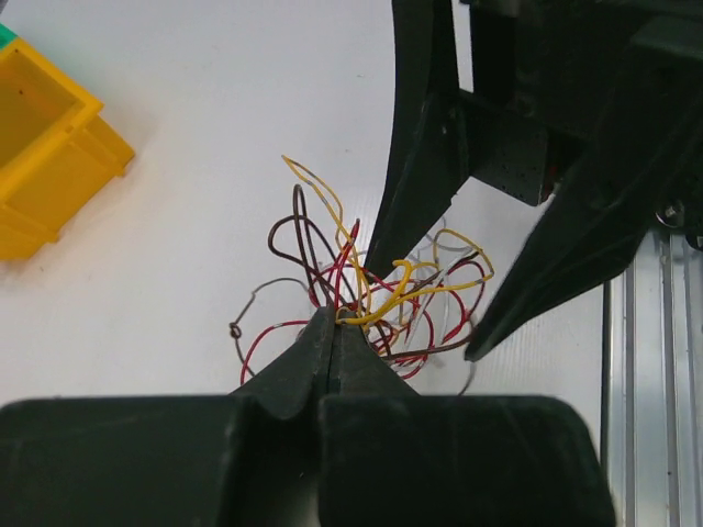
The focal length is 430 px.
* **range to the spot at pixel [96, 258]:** 15.8 inches.
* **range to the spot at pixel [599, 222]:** 5.1 inches.
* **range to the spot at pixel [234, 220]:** 15.9 inches.
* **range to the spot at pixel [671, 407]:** 12.8 inches.
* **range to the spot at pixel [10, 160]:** 17.1 inches.
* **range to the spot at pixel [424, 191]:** 7.5 inches.
